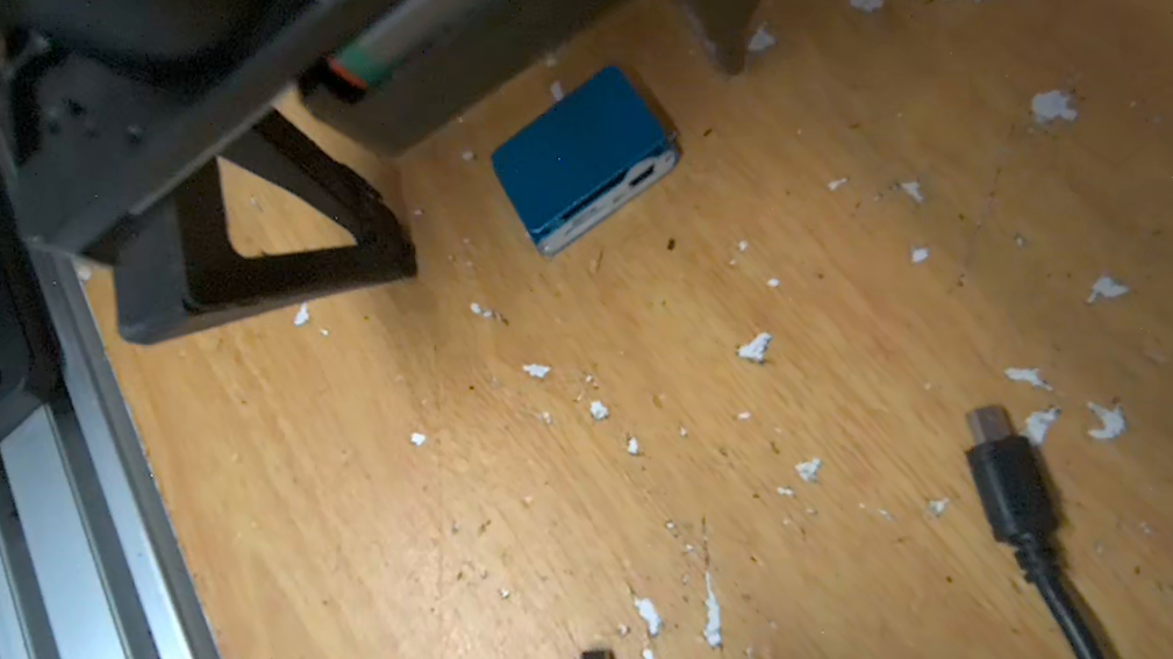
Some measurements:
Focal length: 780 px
The blue charger has a width of 4 centimetres.
